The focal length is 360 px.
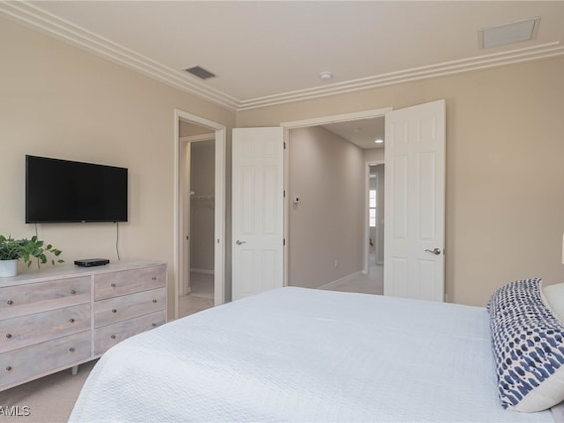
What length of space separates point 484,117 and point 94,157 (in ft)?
11.8

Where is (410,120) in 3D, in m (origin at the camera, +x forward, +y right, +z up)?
(3.62, 1.30, 0.92)

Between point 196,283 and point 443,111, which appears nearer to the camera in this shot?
point 443,111

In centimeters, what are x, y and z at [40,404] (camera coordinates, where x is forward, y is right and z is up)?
(224, -153, -122)

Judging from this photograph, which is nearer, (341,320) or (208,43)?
(341,320)

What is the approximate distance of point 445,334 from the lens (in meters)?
1.59

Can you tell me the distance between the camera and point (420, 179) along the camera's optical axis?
11.7 ft

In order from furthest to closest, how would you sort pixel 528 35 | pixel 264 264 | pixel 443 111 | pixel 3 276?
1. pixel 264 264
2. pixel 443 111
3. pixel 528 35
4. pixel 3 276

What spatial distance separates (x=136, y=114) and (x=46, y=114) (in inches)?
33.5

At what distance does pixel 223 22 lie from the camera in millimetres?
2672

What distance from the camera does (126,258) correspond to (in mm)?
3332

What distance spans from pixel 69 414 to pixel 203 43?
2.86 m

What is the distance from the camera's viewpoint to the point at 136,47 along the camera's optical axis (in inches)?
122

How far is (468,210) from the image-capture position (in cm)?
349

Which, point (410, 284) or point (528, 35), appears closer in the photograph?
point (528, 35)

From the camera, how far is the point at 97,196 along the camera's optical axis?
9.92ft

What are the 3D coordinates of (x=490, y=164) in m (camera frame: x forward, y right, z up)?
(3.40, 1.98, 0.45)

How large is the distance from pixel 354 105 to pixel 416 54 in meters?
0.97

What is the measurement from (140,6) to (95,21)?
1.53ft

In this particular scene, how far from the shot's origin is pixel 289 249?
481 centimetres

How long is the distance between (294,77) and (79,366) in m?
3.32

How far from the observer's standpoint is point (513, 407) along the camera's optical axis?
0.97 meters

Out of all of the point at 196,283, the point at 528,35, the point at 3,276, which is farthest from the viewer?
the point at 196,283
